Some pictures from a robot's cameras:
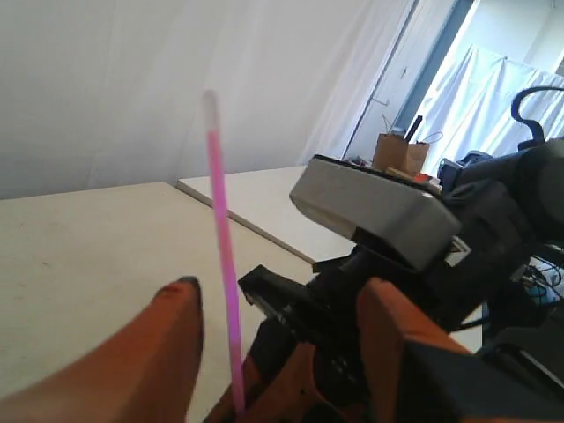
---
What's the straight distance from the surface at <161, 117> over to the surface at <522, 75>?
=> 3.58 m
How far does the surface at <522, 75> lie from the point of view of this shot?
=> 3.67 m
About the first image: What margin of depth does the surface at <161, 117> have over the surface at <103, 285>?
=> 0.44 m
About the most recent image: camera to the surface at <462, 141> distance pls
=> 3.88 m
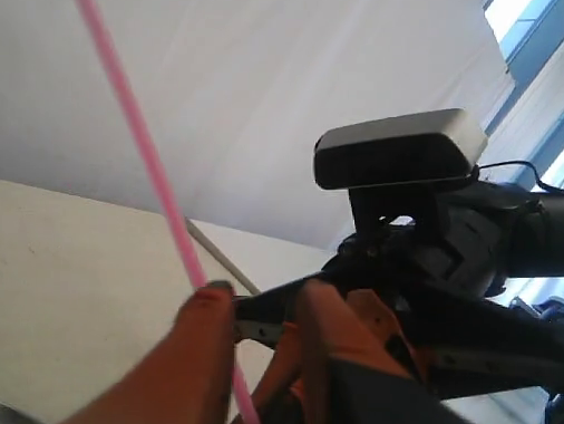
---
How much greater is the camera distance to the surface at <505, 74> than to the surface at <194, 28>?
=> 1.12 m
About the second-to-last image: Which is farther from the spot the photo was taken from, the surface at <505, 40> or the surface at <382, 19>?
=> The surface at <505, 40>
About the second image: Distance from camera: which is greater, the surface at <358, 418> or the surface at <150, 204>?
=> The surface at <150, 204>
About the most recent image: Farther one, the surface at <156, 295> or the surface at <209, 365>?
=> The surface at <156, 295>
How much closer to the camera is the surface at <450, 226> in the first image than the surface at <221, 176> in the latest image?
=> 1.13 m
